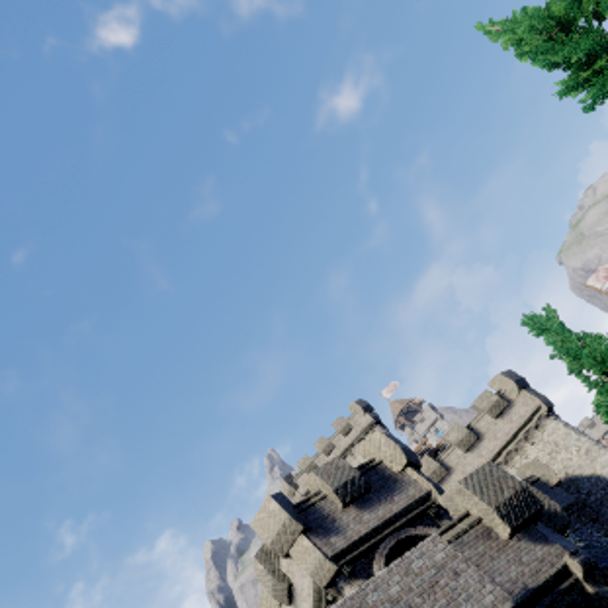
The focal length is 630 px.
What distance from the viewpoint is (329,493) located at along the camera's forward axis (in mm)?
21893

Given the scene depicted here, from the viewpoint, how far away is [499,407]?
41.4m

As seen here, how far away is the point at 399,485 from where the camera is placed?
22.5 meters

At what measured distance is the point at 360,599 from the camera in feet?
46.0

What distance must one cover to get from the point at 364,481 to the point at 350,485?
560mm

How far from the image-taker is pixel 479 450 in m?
40.6

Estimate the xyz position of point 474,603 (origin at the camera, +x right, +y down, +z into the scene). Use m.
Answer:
(3.95, 7.05, 13.96)

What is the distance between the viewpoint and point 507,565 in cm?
1488

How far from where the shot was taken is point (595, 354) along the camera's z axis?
14.5 m

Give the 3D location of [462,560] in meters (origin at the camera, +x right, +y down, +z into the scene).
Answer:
(3.90, 6.44, 14.97)

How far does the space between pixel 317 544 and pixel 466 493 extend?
20.9 feet

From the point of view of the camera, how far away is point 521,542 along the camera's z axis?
15519 millimetres

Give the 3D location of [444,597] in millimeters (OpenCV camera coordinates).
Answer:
(3298, 6985, 14083)

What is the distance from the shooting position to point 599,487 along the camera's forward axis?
120 ft
